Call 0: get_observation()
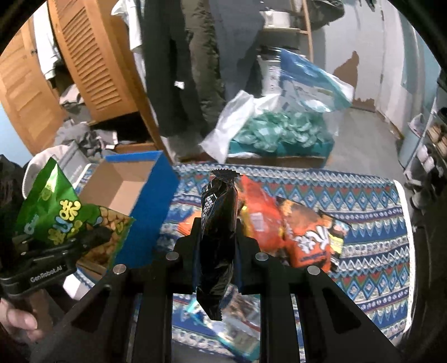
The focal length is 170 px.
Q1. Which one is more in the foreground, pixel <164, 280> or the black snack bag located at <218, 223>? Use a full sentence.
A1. For pixel <164, 280> versus the black snack bag located at <218, 223>, closer to the camera is pixel <164, 280>.

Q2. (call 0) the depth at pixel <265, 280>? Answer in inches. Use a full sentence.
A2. The estimated depth of pixel <265, 280> from the camera is 2.4 inches.

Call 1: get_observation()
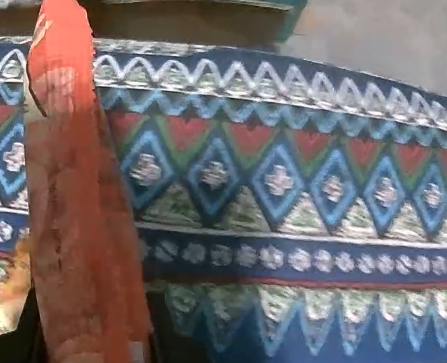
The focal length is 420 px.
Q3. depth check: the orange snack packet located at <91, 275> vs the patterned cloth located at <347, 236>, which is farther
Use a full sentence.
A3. In this photo, of the orange snack packet located at <91, 275> and the patterned cloth located at <347, 236>, the more distant one is the patterned cloth.

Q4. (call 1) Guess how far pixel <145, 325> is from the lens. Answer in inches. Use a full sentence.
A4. Seen from the camera, pixel <145, 325> lies at a depth of 3.4 inches.

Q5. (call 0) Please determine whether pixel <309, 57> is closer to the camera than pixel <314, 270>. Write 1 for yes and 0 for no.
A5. 0

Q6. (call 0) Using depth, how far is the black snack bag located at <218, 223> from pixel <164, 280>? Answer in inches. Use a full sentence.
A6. The segment joining the black snack bag located at <218, 223> and pixel <164, 280> has a length of 1.7 inches.

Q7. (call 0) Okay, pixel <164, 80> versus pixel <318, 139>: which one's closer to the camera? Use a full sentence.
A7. Between pixel <164, 80> and pixel <318, 139>, the lens is nearest to pixel <318, 139>.

